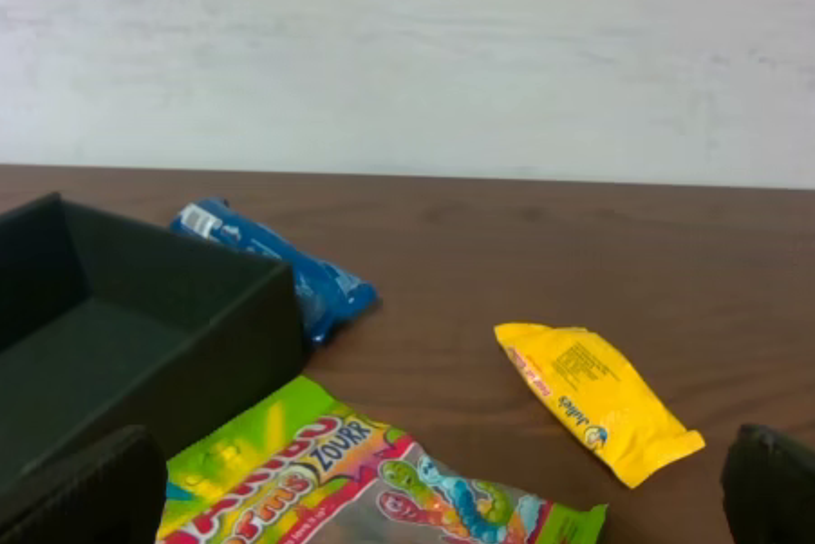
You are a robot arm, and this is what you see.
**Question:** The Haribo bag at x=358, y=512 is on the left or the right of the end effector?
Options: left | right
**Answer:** left

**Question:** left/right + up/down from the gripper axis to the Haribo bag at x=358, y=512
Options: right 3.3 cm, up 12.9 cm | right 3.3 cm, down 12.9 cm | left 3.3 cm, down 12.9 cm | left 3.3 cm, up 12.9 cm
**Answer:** left 3.3 cm, down 12.9 cm

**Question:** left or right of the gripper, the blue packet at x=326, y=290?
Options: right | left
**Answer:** left

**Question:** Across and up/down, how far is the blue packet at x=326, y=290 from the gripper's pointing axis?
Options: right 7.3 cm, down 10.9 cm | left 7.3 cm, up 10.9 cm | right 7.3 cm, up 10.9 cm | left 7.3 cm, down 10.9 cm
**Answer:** left 7.3 cm, down 10.9 cm

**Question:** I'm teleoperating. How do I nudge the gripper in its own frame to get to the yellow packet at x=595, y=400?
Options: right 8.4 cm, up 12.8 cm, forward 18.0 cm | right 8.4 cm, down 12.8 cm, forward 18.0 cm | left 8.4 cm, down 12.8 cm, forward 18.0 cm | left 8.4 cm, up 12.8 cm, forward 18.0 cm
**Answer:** right 8.4 cm, down 12.8 cm, forward 18.0 cm

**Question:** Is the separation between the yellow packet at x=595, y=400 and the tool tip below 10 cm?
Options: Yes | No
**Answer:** No

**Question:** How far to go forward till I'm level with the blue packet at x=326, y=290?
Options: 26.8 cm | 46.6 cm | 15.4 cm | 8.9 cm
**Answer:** 26.8 cm

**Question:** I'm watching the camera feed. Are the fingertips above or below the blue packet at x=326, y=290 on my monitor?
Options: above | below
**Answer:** below

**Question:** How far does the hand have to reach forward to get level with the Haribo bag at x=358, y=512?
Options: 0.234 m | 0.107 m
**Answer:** 0.107 m

